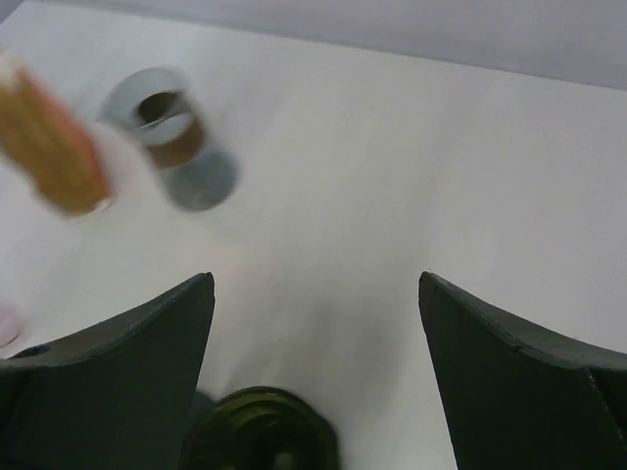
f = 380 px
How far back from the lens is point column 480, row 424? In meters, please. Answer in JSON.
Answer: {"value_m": 0.093}
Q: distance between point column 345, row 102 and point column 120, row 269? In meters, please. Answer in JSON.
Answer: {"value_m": 0.324}
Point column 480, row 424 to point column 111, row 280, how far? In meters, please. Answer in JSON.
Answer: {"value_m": 0.410}
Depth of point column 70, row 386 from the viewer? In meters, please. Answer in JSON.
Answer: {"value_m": 0.064}
